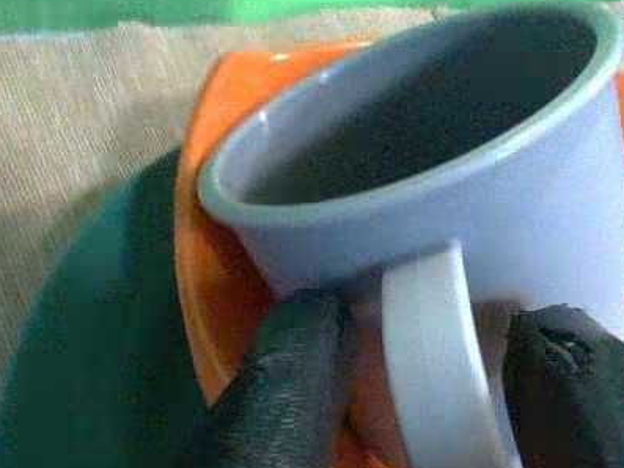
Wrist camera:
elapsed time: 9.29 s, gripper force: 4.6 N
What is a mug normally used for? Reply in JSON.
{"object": "mug", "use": "holding drinks such as coffee or tea"}
need distance point (x=538, y=181) to the grey mug seen at (x=464, y=201)
1.3 cm
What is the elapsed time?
The elapsed time is 9.29 s.
Depth check: is point (x=503, y=184) in front of point (x=30, y=91) from the camera's point of view?
Yes
Report the depth value at the grey mug seen at (x=464, y=201).
9.1 cm
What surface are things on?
They appear to be on a beige, woven-looking surface.
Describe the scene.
A pale grey-blue mug is tilted in front of an orange object, with its handle between two black gripper fingers. A dark green rounded item lies to the left, on a beige textured surface. A strip of brighter green runs along the top edge.
